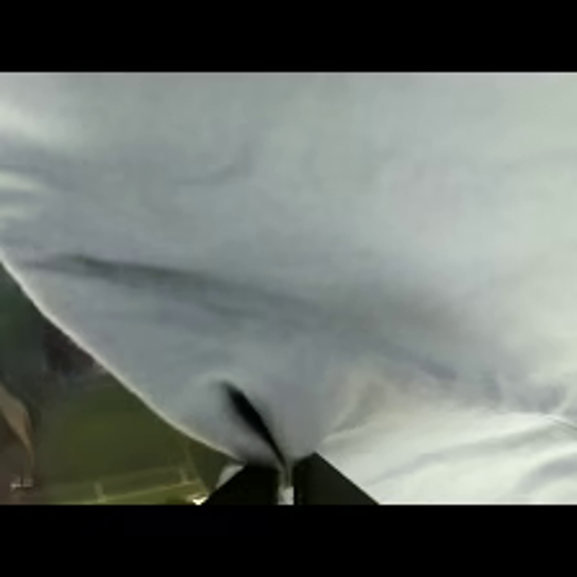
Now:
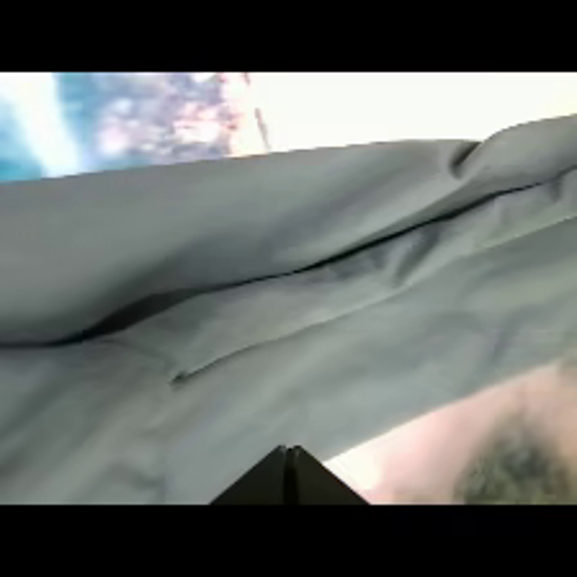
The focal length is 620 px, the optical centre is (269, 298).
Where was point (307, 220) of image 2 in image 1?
out of view
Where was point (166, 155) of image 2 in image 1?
out of view
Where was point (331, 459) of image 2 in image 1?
out of view
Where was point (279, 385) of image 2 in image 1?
out of view
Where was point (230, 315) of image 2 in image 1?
out of view
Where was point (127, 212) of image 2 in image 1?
out of view
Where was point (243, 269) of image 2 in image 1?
out of view
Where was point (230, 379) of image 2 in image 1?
out of view
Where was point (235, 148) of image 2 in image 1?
out of view
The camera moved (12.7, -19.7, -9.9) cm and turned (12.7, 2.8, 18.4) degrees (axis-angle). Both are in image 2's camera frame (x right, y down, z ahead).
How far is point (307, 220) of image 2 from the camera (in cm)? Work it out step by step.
In image 1: out of view, so can't triangulate
Depth by eye: about 30.7 cm
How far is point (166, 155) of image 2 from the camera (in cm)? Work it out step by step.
In image 1: out of view, so can't triangulate
Depth by eye: about 27.3 cm
